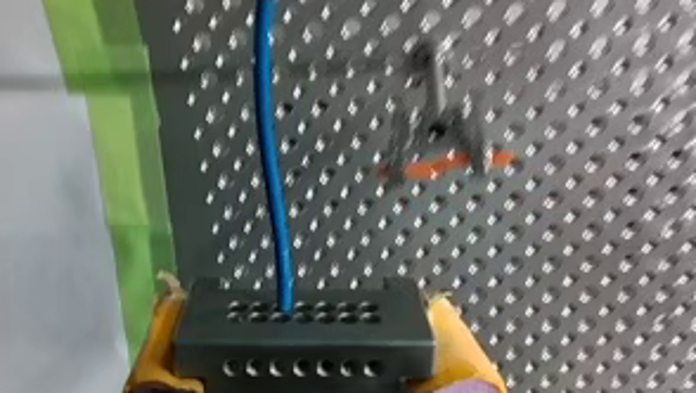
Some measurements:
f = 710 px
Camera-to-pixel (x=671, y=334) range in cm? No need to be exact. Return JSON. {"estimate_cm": 42}
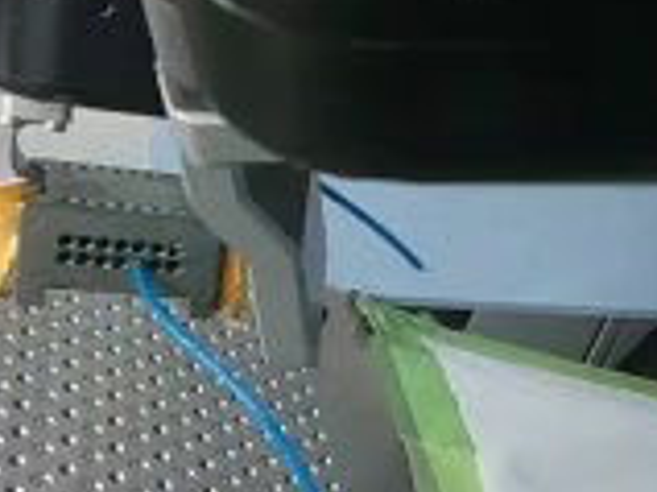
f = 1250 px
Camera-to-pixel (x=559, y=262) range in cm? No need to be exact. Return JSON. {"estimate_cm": 84}
